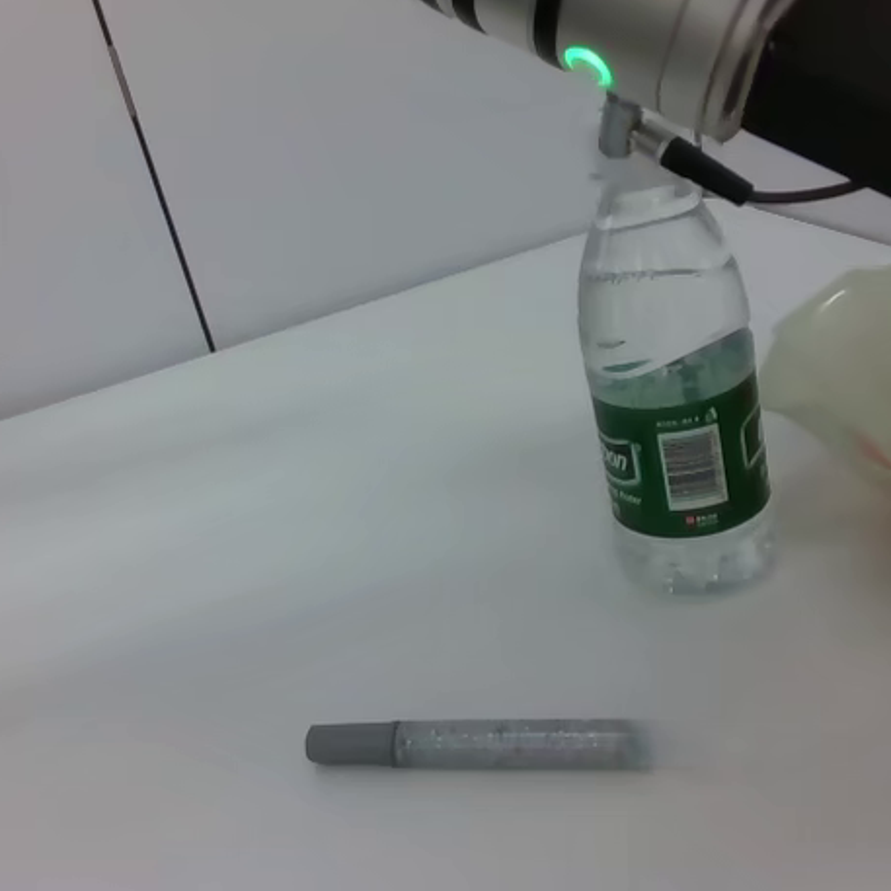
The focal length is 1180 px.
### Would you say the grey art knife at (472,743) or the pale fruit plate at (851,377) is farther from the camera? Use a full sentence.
Between the grey art knife at (472,743) and the pale fruit plate at (851,377), the more distant from the lens is the pale fruit plate.

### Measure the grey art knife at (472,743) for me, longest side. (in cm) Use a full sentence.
The real-world length of the grey art knife at (472,743) comes to approximately 11.4 cm.

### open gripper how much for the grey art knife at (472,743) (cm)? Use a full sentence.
The true width of the grey art knife at (472,743) is 1.5 cm.

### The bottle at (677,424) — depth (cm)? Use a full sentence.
The range from the camera to the bottle at (677,424) is 40.7 cm.

